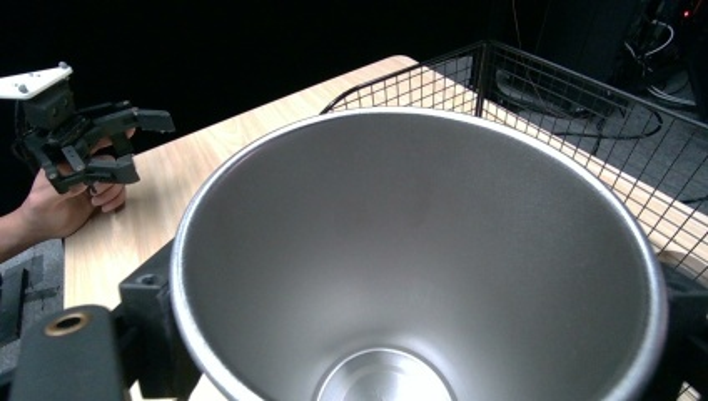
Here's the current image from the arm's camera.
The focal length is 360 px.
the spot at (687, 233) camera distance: 0.345 m.
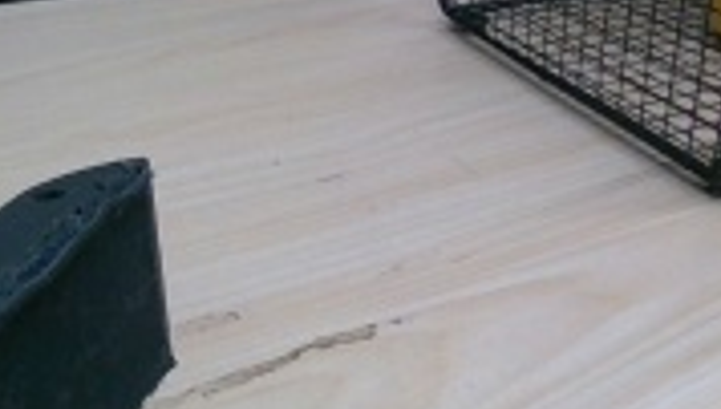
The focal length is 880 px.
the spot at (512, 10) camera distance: 0.458 m.
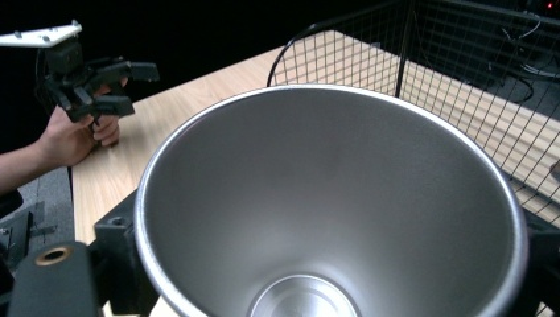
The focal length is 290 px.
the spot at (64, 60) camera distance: 0.356 m.
